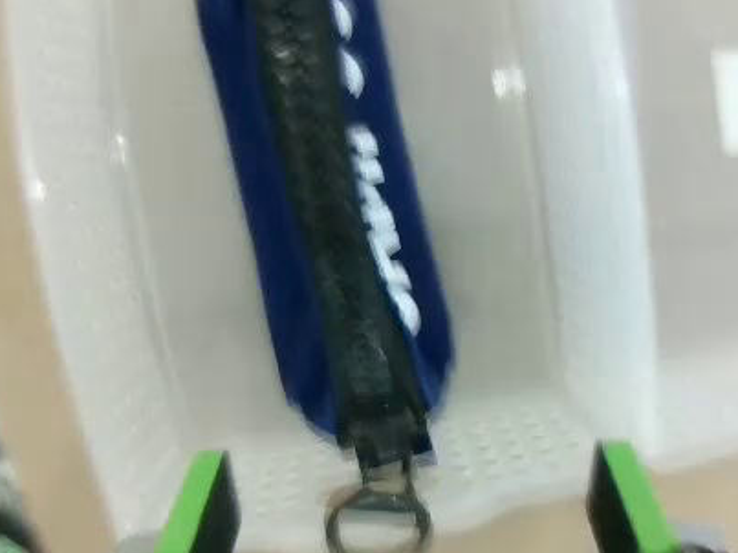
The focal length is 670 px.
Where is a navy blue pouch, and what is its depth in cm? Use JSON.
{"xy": [356, 310], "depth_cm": 21.5}
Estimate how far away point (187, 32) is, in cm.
27.8
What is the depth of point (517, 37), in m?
0.287
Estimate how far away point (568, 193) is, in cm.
27.3
